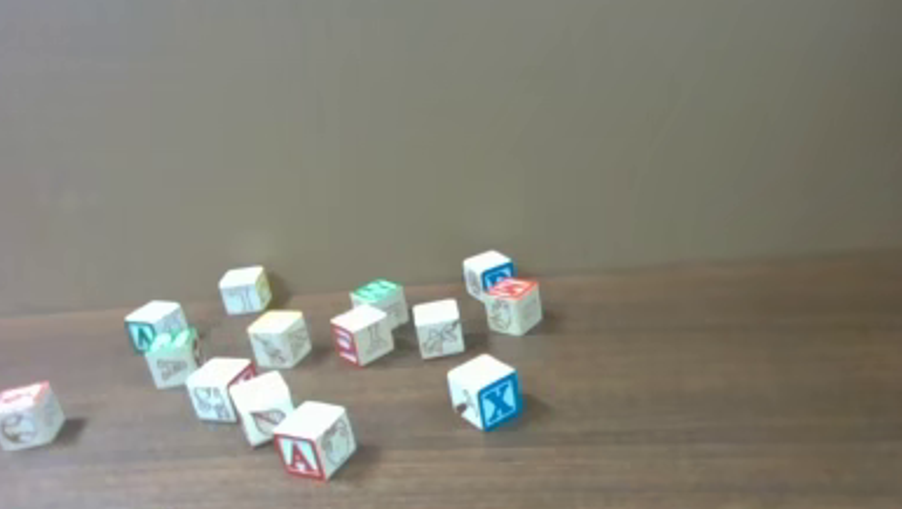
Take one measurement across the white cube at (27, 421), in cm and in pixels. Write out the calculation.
True size ≈ 3.9 cm
Opposite edges: (13, 389), (38, 445)
Size in the image = √((38 − 13)² + (445 − 389)²) = 61 px
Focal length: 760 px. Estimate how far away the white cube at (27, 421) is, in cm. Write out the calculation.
Distance from the camera = focal length × true size ÷ size in the image = 760 × 3.9 ÷ 61 = 48.6 cm
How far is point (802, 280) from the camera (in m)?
0.585
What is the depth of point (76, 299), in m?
0.695
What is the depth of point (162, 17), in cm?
57.9
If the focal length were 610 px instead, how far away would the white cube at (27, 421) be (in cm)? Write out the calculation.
Distance from the camera = focal length × true size ÷ size in the image = 610 × 3.9 ÷ 61 = 39.0 cm
